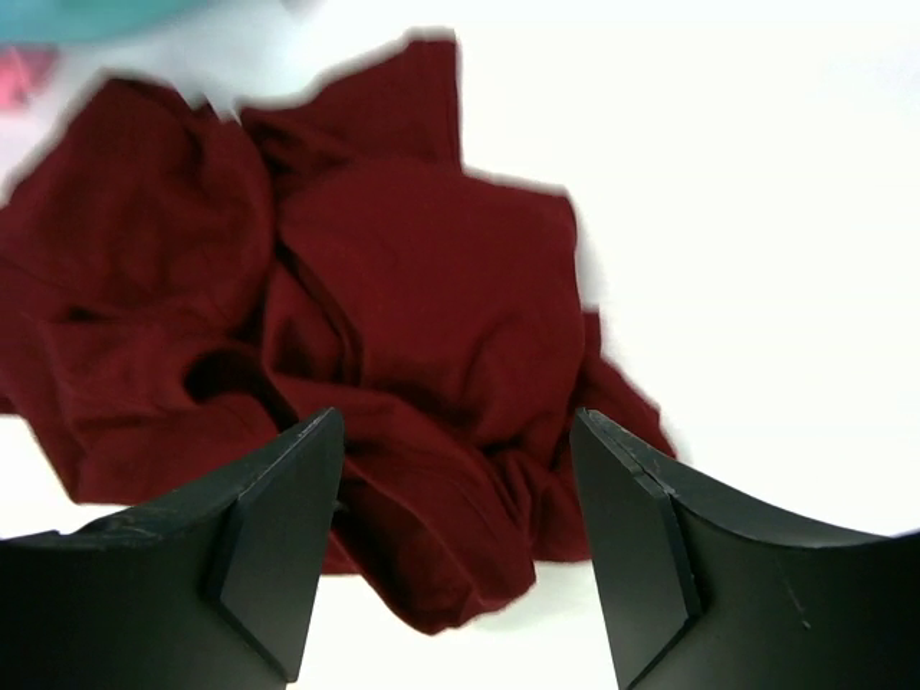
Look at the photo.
Q1. Sideways distance, fingertips to the pink garment at x=23, y=65, in millimeters? Use a full sentence.
A1. The off-center distance of the pink garment at x=23, y=65 from the gripper centerline is 277 millimetres to the left.

Q2. How far is the teal garment at x=55, y=22 laterally from where the fingertips are, in millimeters? Use a full sentence.
A2. Seen from the wrist camera, the teal garment at x=55, y=22 is offset from the fingertips by 238 millimetres to the left.

Q3. From the fingertips, how far forward (along the gripper axis) is the teal garment at x=55, y=22, in millimeters? Use a full sentence.
A3. The fingertips would come level with the teal garment at x=55, y=22 after a forward move of 276 millimetres.

